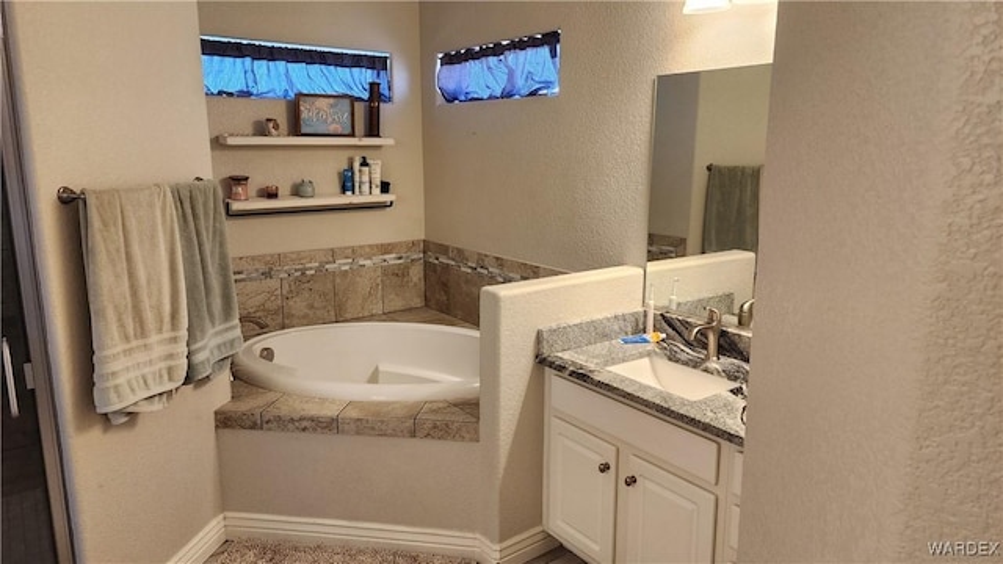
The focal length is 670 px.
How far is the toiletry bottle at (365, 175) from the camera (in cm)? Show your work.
Opposite edges: (364, 156), (364, 195)
True span parallel to the image plane ≈ 21.1 cm
Apparent span = 195 − 156 = 39 px
Distance = focal length × true span / apparent span = 670 × 21.1 / 39 = 362.5 cm
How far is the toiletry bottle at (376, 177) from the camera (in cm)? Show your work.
Opposite edges: (375, 159), (375, 194)
True span parallel to the image plane ≈ 19.0 cm
Apparent span = 194 − 159 = 35 px
Distance = focal length × true span / apparent span = 670 × 19.0 / 35 = 363.7 cm
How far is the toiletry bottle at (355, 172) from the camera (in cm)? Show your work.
Opposite edges: (355, 156), (355, 194)
True span parallel to the image plane ≈ 20.9 cm
Apparent span = 194 − 156 = 38 px
Distance = focal length × true span / apparent span = 670 × 20.9 / 38 = 368.5 cm
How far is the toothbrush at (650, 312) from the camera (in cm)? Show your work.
Opposite edges: (649, 284), (649, 335)
True span parallel to the image plane ≈ 19.7 cm
Apparent span = 335 − 284 = 51 px
Distance = focal length × true span / apparent span = 670 × 19.7 / 51 = 258.8 cm
